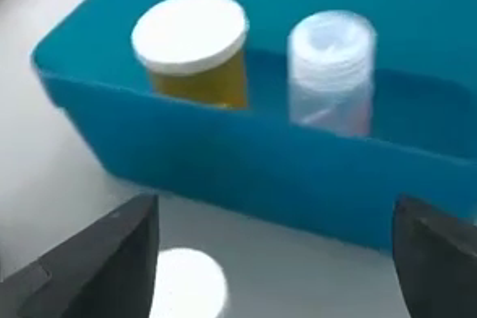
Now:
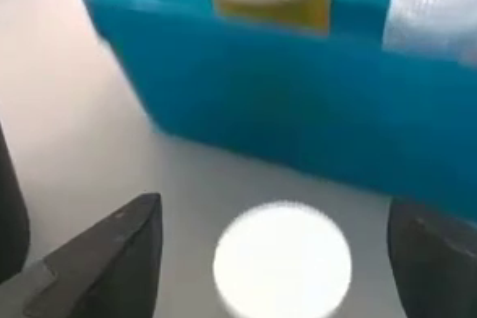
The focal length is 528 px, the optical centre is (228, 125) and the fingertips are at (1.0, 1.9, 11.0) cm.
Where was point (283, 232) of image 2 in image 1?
[180, 270]
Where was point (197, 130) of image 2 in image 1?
[141, 176]
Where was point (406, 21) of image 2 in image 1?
[303, 87]
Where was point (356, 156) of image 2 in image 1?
[263, 197]
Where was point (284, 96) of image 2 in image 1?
[203, 151]
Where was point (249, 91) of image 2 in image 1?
[177, 147]
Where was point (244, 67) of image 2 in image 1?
[170, 129]
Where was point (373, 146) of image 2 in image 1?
[274, 190]
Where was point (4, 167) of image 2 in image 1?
out of view
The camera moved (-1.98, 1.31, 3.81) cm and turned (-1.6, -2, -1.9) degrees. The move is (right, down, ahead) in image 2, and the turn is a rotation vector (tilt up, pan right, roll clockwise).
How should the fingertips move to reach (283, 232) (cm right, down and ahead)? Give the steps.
Match in image 1: (180, 270)
Lens distortion: small
With the camera's turn undone = (180, 270) rotated by (1.6, 2, 1.9) degrees = (194, 253)
Shift in x = 194 - 283 = -89 px
Pixels from centre = 194 - 228 = -34 px
Depth = (focal length * move right - pixels from centre * move ahead) / shift = (528 * (-1.98) - (-34) * 3.81) / (-89) = (-1045.44 - (-129.54)) / (-89) = -915.9 / (-89) = 10.3 cm
Right of the camera = (x - centre x) * depth / focal length = (283 - 228) * 10.3 / 528 = 1.1 cm
Down from the camera = (y - centre y) * depth / focal length = (232 - 125) * 10.3 / 528 = 2.1 cm
Offset = (right, down, depth) - fingertips = (1.1, 2.1, 10.3) - (1.0, 1.9, 11.0) = (0.1, 0.2, -0.7) cm
Between the fingers? yes
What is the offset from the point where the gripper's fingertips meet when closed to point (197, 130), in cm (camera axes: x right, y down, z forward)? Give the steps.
Match in image 1: (141, 176)
Lens distortion: small
With the camera's turn undone = (141, 176) rotated by (1.6, 2, 1.9) degrees = (159, 158)
Shift in x = 159 - 197 = -38 px
Pixels from centre = 159 - 228 = -69 px
Depth = (focal length * move right - pixels from centre * move ahead) / shift = (528 * (-1.98) - (-69) * 3.81) / (-38) = (-1045.44 - (-262.89)) / (-38) = -782.55 / (-38) = 20.6 cm
Right of the camera = (x - centre x) * depth / focal length = (197 - 228) * 20.6 / 528 = -1.2 cm
Down from the camera = (y - centre y) * depth / focal length = (130 - 125) * 20.6 / 528 = 0.2 cm
Offset = (right, down, depth) - fingertips = (-1.2, 0.2, 20.6) - (1.0, 1.9, 11.0) = (-2.2, -1.7, 9.6) cm
Between the fingers? no
